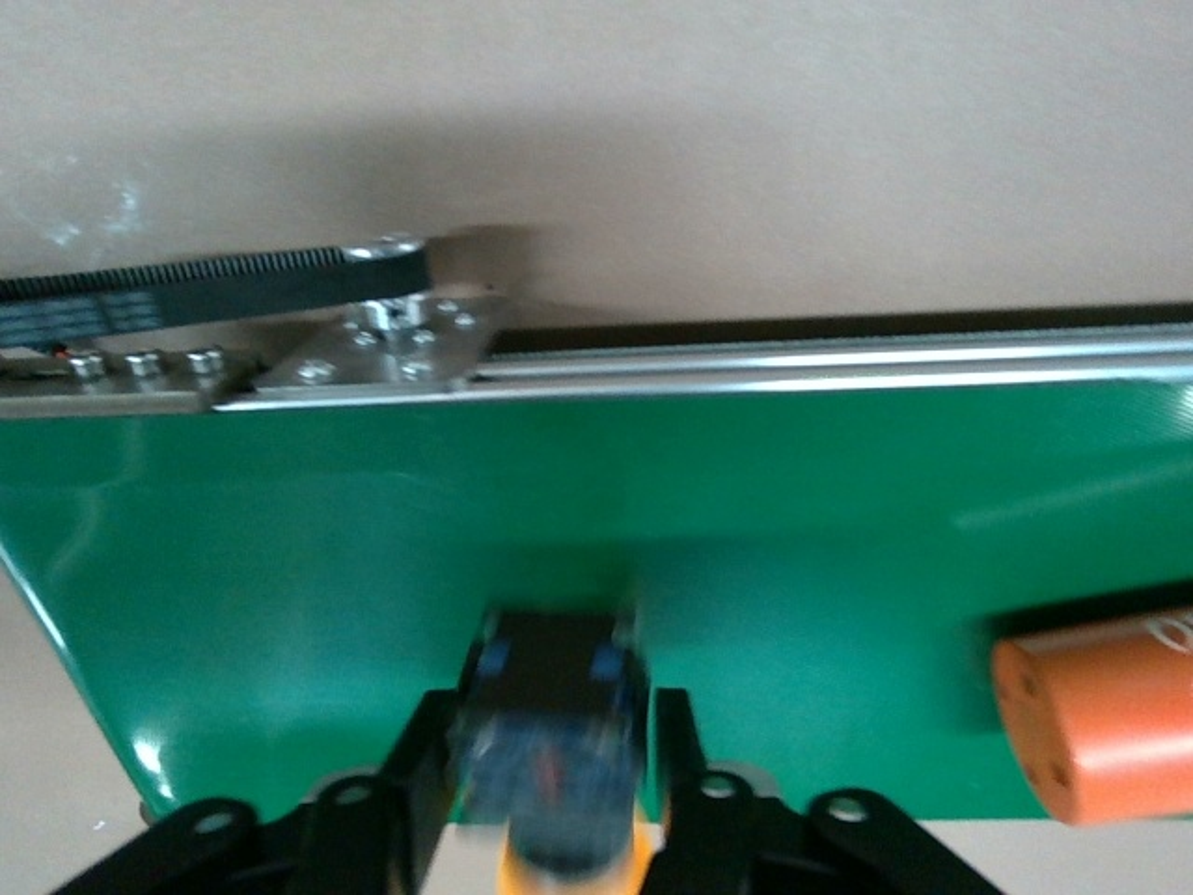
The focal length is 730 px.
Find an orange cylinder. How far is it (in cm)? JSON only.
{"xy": [1095, 698], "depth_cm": 16.9}
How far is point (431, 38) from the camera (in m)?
0.187
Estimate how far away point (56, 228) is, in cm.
21.4
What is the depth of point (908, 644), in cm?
19.1
